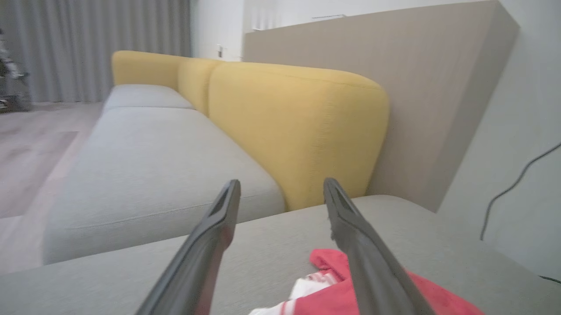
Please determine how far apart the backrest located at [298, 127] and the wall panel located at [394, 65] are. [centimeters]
39.1
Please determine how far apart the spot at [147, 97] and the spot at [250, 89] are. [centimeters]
111.4
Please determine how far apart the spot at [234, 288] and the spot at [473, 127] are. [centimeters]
85.5
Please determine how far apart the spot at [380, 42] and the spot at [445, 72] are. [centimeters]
24.9
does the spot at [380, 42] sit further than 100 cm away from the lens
No.
